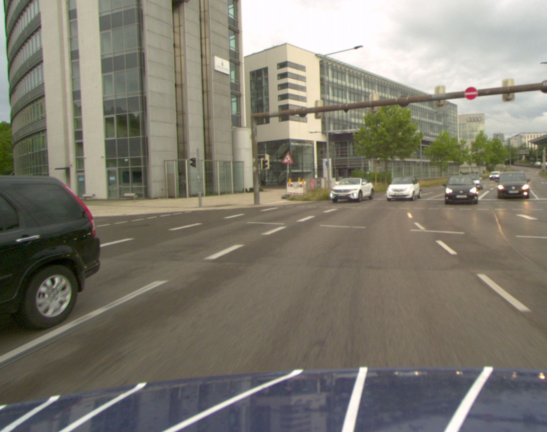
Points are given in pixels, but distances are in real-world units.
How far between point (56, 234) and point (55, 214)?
0.35 meters

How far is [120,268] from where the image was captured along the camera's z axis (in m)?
8.26

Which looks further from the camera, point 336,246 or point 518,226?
point 518,226

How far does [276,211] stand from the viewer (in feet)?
60.8

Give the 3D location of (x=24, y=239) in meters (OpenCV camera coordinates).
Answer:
(-2.45, 0.20, 4.60)

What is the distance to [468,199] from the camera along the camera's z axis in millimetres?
17394

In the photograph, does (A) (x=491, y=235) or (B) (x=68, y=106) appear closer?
(A) (x=491, y=235)

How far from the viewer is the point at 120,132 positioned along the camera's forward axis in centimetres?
3575

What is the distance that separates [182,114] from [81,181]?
33.5 ft

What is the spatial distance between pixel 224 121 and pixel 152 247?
94.1 ft

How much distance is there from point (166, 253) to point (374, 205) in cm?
1161

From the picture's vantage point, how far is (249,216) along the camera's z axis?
16.9 m

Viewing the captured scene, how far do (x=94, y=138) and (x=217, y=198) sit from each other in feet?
43.7

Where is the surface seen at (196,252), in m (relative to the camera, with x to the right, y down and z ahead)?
(-1.64, 0.82, 9.40)

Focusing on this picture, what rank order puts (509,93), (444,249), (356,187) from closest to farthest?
1. (444,249)
2. (509,93)
3. (356,187)

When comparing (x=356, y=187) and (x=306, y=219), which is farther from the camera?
(x=356, y=187)

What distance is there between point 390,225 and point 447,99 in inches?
322

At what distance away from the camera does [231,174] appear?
38.5 metres

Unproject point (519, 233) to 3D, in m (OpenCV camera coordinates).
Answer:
(6.44, 0.52, 8.56)

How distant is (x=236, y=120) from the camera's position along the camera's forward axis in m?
41.0

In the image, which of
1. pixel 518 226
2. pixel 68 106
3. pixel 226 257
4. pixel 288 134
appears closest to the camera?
pixel 226 257

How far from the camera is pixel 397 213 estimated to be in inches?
576

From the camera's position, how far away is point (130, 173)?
33.3 meters
